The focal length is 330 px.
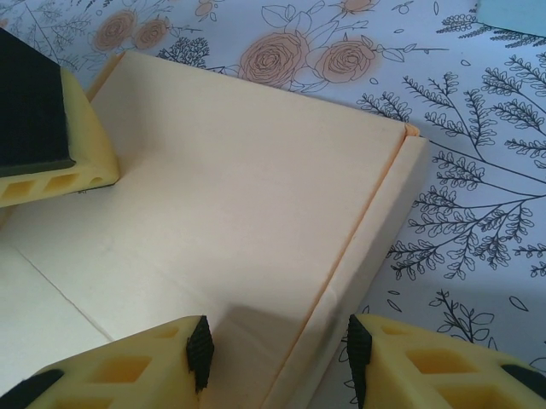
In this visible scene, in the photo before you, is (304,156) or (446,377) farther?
(304,156)

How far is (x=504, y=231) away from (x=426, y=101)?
61 mm

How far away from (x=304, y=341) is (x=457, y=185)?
0.269ft

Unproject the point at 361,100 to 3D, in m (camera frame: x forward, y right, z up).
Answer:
(0.152, 0.039, 0.047)

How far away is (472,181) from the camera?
0.12 meters

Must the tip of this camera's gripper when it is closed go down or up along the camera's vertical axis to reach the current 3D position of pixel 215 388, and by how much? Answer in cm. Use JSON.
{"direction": "down", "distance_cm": 1.7}

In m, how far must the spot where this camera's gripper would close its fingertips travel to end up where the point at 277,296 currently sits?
0.009

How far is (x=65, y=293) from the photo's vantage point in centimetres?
12.1

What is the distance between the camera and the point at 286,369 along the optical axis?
90 mm

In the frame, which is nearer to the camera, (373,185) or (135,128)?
(373,185)

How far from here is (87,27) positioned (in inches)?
10.44

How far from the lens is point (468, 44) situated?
0.14 m

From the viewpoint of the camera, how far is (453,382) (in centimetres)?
5.8

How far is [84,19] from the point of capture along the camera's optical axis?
0.27m

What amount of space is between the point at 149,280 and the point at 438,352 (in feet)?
0.29

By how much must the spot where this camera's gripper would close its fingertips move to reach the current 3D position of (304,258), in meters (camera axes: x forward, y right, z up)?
(0.005, 0.007, 0.020)

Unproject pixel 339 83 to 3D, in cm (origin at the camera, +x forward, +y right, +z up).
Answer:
(16.0, 3.1, 5.8)

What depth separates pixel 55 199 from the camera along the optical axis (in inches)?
5.44

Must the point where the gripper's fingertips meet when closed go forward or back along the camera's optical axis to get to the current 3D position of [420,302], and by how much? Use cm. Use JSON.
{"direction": "forward", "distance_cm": 2.1}

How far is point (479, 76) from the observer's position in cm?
13.6

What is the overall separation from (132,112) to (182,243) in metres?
0.07

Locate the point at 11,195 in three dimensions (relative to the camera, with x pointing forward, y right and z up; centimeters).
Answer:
(9.5, -7.6, 0.3)

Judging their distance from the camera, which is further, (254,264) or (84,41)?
(84,41)

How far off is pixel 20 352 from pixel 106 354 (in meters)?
0.08

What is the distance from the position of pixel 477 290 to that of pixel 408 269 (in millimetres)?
22

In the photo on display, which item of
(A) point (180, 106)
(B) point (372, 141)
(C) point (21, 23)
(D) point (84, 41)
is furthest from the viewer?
(C) point (21, 23)

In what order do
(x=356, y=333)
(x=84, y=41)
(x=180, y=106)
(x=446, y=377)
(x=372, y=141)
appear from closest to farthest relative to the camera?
(x=446, y=377)
(x=356, y=333)
(x=372, y=141)
(x=180, y=106)
(x=84, y=41)
